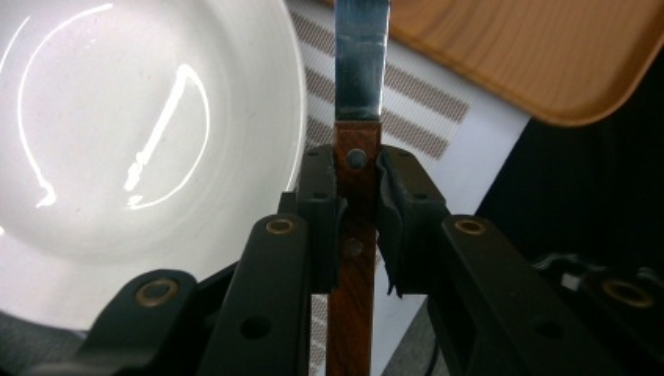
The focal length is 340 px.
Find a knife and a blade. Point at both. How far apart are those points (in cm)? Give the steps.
Knife: pixel (350, 348), depth ≈ 10.8 cm
Blade: pixel (357, 57), depth ≈ 9.2 cm
Gap across the image ≈ 8.6 cm
Depth gap = 10.8 − 9.2 = 1.6 cm
Straight-line distance = √(gap across the image² + depth gap²) = √(8.6² + 1.6²) = 8.7 cm
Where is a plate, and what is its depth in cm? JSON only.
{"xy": [152, 91], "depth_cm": 18.4}
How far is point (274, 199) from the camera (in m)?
0.164
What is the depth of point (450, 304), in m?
0.075
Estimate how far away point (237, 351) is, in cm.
4.7
